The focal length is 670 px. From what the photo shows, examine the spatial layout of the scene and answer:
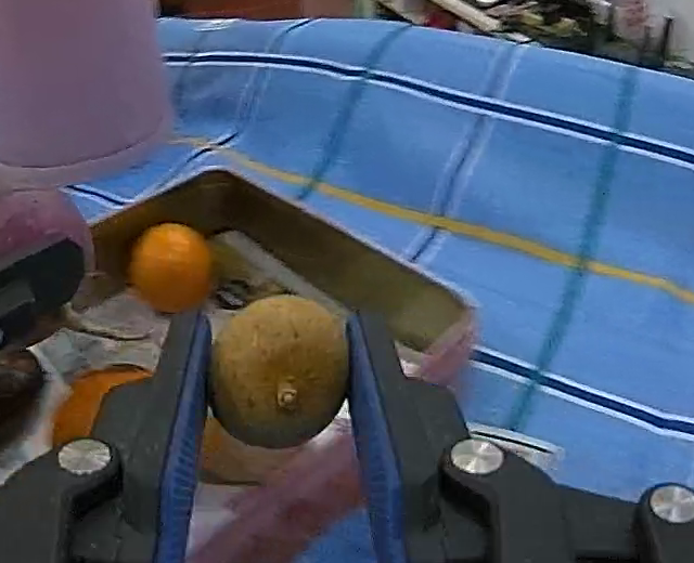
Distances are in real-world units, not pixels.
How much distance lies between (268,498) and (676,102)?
0.990 feet

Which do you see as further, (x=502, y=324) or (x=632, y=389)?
(x=502, y=324)

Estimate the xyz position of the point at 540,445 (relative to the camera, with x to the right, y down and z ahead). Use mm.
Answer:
(71, 62, 234)

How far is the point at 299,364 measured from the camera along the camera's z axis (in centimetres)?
11.1

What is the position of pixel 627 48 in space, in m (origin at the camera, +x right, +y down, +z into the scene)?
(0.681, -0.522, 1.414)

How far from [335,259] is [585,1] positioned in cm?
158.3

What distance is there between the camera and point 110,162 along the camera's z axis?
38.8cm

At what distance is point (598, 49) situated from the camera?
144.6cm

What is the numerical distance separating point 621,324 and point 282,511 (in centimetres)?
17.9

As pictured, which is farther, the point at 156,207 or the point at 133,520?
the point at 156,207

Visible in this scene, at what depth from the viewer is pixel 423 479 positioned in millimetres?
83

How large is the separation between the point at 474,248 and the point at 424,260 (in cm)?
2.7

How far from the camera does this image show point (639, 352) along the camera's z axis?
26.8 cm

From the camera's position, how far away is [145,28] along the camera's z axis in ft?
1.241

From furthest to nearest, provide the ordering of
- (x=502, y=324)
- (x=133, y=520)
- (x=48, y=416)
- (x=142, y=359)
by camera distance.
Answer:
(x=502, y=324)
(x=142, y=359)
(x=48, y=416)
(x=133, y=520)

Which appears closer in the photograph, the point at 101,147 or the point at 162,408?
the point at 162,408

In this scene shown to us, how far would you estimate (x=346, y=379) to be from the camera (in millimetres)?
116

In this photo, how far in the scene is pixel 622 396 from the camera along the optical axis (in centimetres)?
25.1

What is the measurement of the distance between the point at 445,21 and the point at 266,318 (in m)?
2.037

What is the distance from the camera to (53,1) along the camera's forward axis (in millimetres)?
320

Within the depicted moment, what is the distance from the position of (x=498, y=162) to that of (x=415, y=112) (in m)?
0.059

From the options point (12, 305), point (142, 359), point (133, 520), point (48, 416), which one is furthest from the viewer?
point (142, 359)

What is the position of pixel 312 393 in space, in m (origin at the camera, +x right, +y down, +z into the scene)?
(-0.005, 0.019, 0.111)
